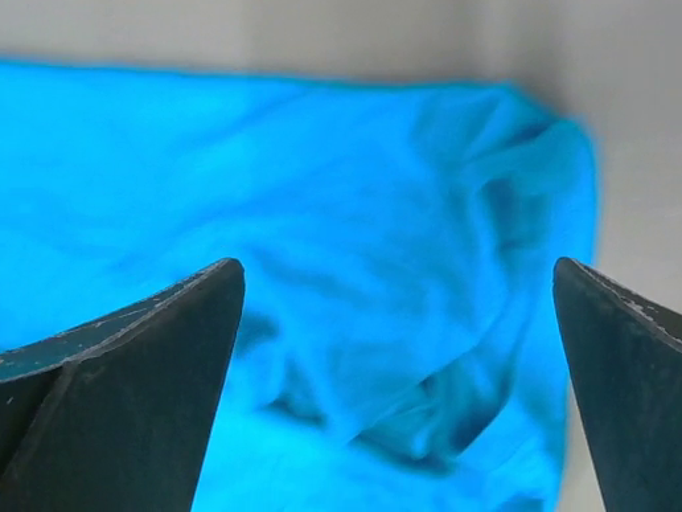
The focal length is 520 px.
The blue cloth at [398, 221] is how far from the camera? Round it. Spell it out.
Ten inches.
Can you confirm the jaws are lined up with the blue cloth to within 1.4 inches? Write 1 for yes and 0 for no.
0
